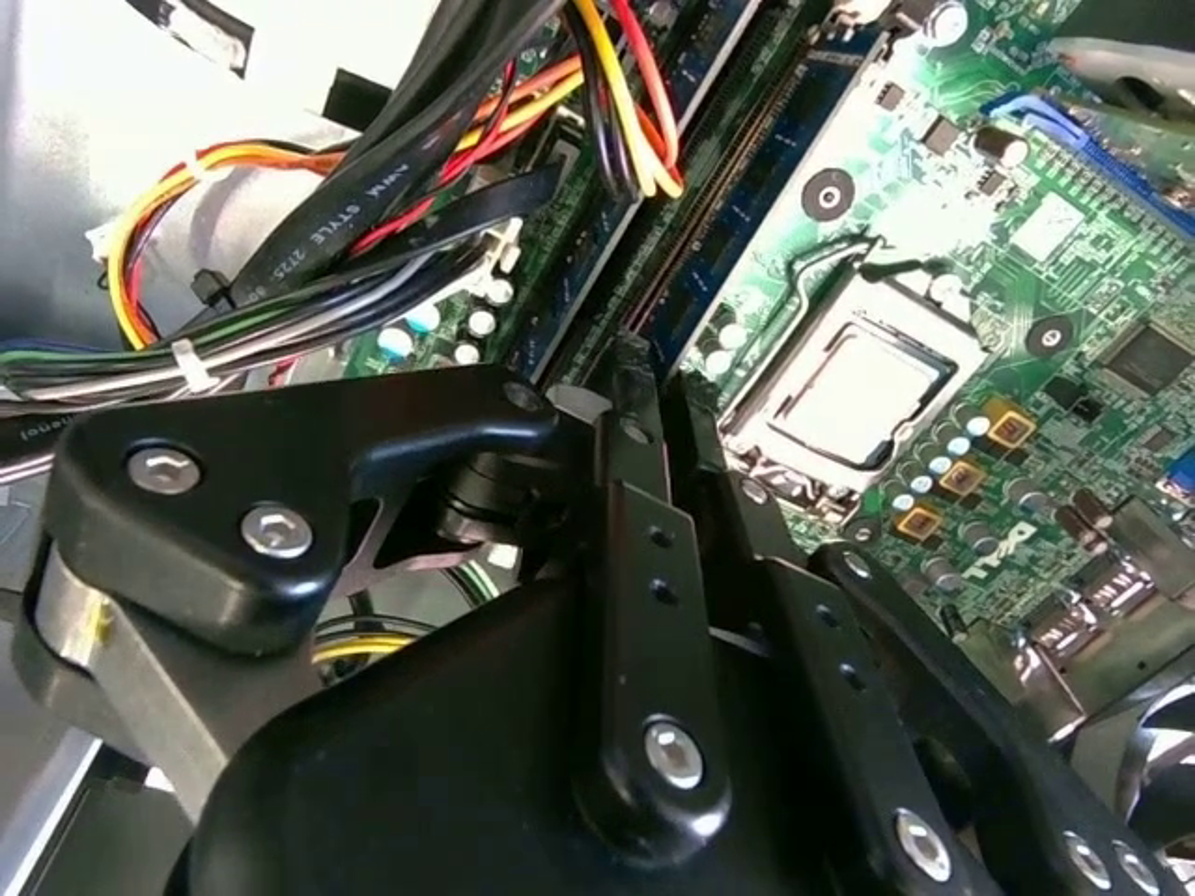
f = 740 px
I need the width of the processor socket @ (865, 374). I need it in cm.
5.5 cm
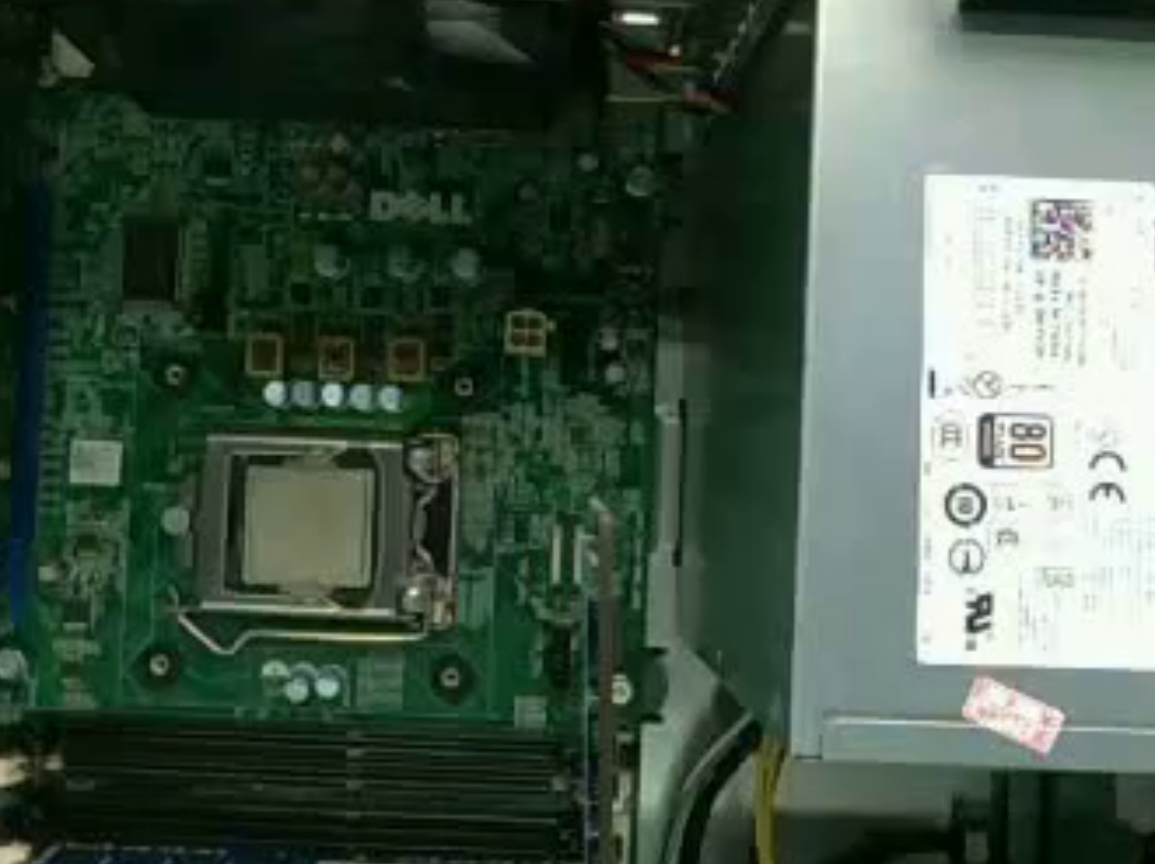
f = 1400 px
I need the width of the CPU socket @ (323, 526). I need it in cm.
4.5 cm
